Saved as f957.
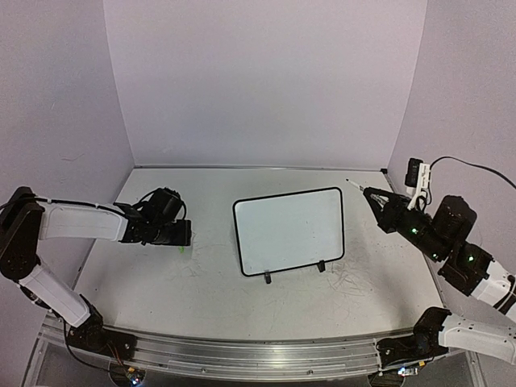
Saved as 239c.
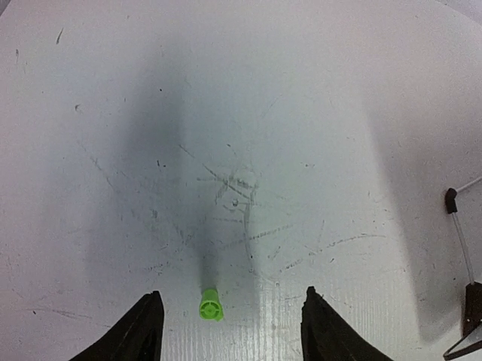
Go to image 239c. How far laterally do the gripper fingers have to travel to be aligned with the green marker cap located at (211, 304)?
left by 0.5 in
